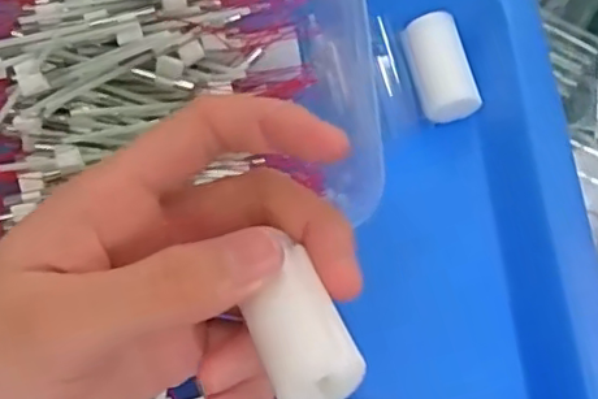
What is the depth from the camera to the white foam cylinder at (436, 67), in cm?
30.0
